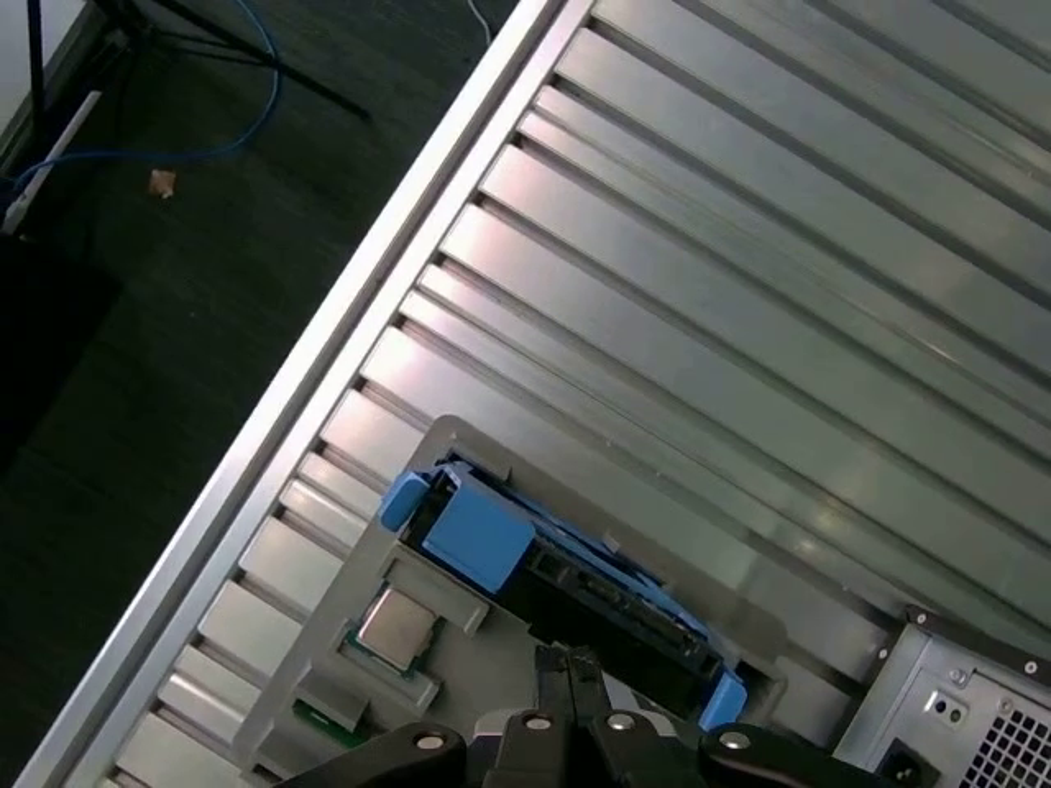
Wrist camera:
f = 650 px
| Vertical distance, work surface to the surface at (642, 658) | 15.4 cm |
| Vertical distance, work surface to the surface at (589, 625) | 15.4 cm |
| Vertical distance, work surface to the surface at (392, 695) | 1.8 cm |
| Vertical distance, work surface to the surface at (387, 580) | 1.8 cm |
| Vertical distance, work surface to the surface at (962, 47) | 0.0 cm |
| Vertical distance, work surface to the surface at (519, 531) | 15.7 cm |
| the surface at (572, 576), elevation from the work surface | 15.4 cm |
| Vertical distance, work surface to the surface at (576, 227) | 0.0 cm |
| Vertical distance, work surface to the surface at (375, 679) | 1.8 cm |
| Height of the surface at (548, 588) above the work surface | 15.4 cm |
